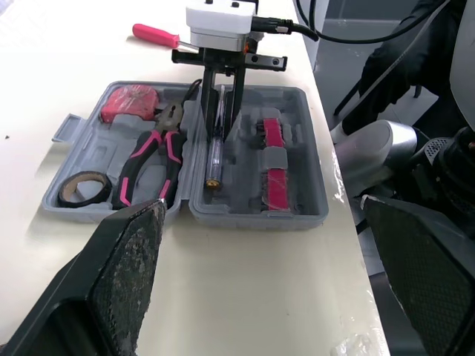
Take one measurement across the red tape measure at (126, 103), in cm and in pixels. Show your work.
Actual size ≈ 6.0 cm
Endpoints: (103, 105), (158, 101)
Size in pixels = sqrt((158 - 103)^2 + (105 - 101)^2) = 55 px
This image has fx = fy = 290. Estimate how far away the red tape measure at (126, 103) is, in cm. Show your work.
Depth = focal length * actual size / size in pixels = 290 * 6.0 / 55 = 31.6 cm
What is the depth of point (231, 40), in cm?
21.4
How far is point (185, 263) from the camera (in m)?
0.24
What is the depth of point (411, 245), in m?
0.07
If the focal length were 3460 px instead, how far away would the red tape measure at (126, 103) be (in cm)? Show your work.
Depth = focal length * actual size / size in pixels = 3460 * 6.0 / 55 = 377.5 cm
